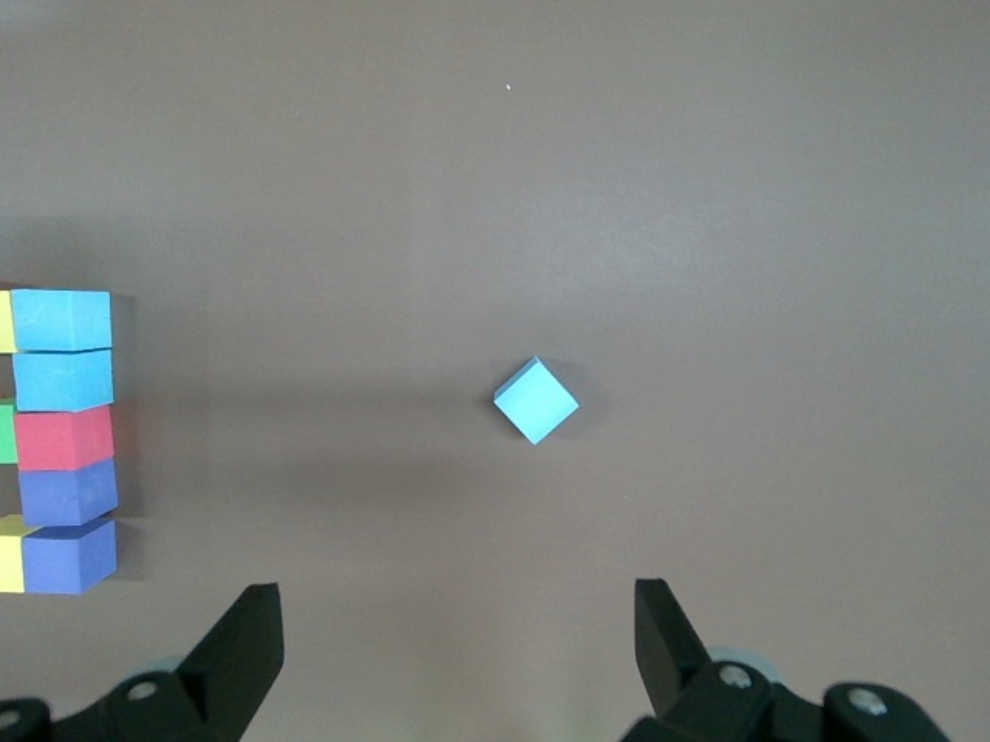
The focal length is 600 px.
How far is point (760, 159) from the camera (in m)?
0.609
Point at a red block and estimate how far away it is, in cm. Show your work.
Location: (56, 441)
Edge pixels: (62, 413), (66, 470)
Apparent span = √((66 − 62)² + (470 − 413)²) = 57 px
Actual span ≈ 6.0 cm
Depth = focal length × actual span / apparent span = 600 × 6.0 / 57 = 63.2 cm
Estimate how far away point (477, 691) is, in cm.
69.6
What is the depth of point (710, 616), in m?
0.675
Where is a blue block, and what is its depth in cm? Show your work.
Location: (67, 560)
Edge pixels: (68, 527), (73, 595)
Apparent span = √((73 − 68)² + (595 − 527)²) = 68 px
Actual span ≈ 7.1 cm
Depth = focal length × actual span / apparent span = 600 × 7.1 / 68 = 62.6 cm
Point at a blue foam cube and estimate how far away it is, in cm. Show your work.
Location: (534, 401)
Edge pixels: (512, 376), (557, 425)
Apparent span = √((557 − 512)² + (425 − 376)²) = 67 px
Actual span ≈ 6.6 cm
Depth = focal length × actual span / apparent span = 600 × 6.6 / 67 = 59.1 cm
